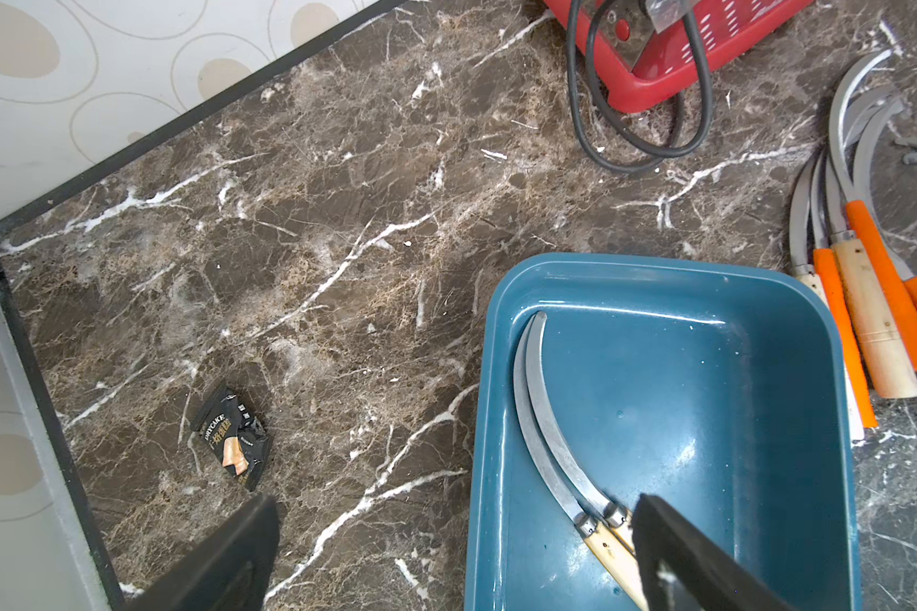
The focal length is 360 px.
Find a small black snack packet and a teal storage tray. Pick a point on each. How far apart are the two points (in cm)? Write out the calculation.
Small black snack packet: at (227, 425), depth ≈ 30.4 cm
Teal storage tray: at (695, 358), depth ≈ 31.6 cm
Offset in the image plane ≈ 40.7 cm
Depth offset = 31.6 − 30.4 = 1.2 cm
Straight-line distance = √(offset in the image plane² + depth offset²) = √(40.7² + 1.2²) = 40.7 cm
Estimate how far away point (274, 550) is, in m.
0.09
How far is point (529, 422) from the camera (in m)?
0.30
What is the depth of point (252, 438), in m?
0.30
